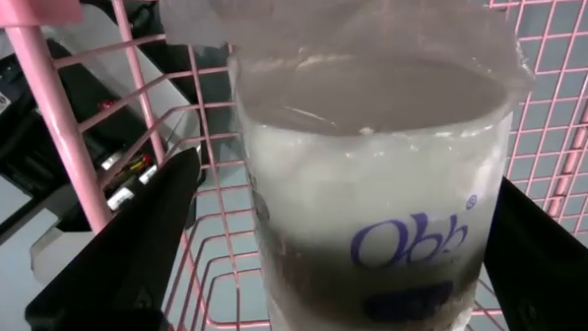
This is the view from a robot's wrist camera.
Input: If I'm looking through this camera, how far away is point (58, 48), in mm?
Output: 550 mm
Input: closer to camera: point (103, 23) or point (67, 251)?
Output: Point (103, 23)
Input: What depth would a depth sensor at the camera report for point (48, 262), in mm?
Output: 767 mm
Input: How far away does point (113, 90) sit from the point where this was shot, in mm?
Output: 588 mm
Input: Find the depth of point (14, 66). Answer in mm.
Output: 580 mm
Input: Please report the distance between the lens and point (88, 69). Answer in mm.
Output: 571 mm
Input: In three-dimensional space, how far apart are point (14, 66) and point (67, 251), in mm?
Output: 412 mm
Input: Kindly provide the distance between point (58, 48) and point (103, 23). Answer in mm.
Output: 96 mm
